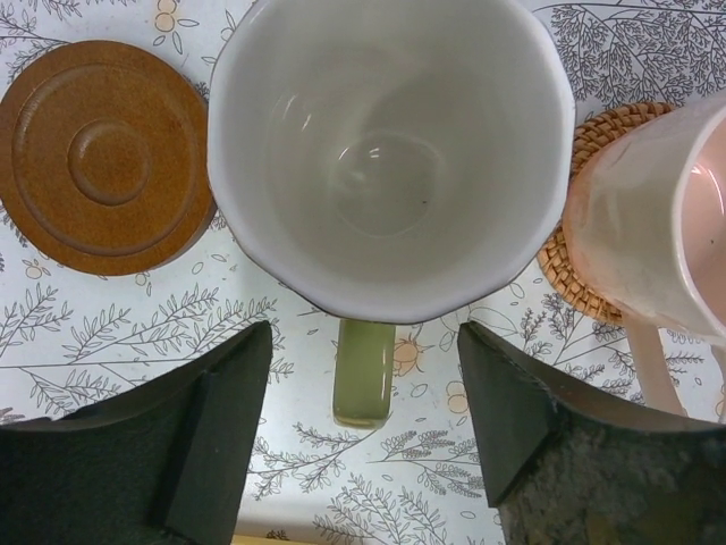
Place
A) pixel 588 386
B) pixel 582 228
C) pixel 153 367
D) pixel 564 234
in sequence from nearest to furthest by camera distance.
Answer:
pixel 588 386 < pixel 582 228 < pixel 564 234 < pixel 153 367

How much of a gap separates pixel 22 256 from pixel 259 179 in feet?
0.62

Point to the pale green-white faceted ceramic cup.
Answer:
[391,148]

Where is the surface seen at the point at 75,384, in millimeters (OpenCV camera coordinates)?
(-153, 56, 231)

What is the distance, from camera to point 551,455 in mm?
76

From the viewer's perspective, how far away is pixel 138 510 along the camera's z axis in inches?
2.62

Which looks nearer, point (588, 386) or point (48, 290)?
point (588, 386)

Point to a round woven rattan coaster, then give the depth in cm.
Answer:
(560, 268), 21.6 cm

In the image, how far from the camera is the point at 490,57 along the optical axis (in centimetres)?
10.3

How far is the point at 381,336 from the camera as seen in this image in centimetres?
12.3

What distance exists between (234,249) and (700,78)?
0.792 feet

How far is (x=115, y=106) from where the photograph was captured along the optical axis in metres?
0.21

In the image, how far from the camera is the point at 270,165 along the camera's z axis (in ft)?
0.38

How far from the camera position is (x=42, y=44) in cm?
21.5

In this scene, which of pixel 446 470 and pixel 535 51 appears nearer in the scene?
pixel 535 51

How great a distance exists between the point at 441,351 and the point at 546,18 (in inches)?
6.64

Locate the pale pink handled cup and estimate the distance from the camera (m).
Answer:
(659, 216), 0.129 m

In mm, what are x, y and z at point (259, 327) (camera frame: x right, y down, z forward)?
(-34, 16, 141)

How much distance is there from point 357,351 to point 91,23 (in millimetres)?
216

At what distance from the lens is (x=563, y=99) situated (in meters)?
0.09
